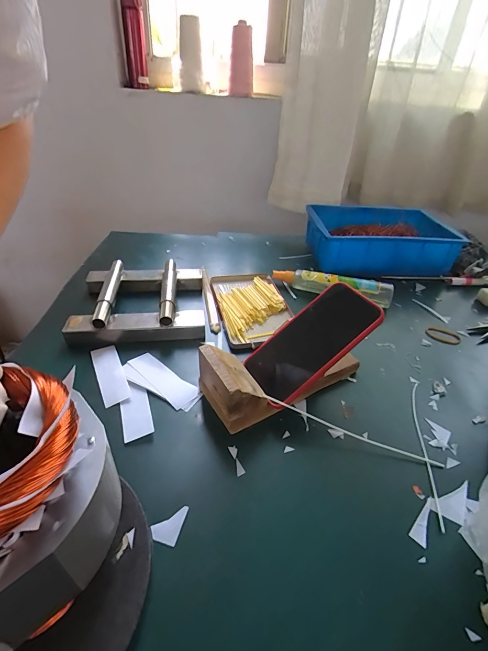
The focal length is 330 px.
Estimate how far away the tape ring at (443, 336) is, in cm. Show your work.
Edges: (425, 331), (461, 341)
Physical span ≈ 6.0 cm
Span in the image = √((461 − 425)² + (341 − 331)²) = 37 px
Depth = focal length × physical span ÷ span in the image = 330 × 6.0 ÷ 37 = 53.5 cm
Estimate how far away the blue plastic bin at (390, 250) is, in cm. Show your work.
Edges: (306, 238), (468, 242)
Physical span ≈ 35.9 cm
Span in the image = √((468 − 306)² + (242 − 238)²) = 162 px
Depth = focal length × physical span ÷ span in the image = 330 × 35.9 ÷ 162 = 73.1 cm
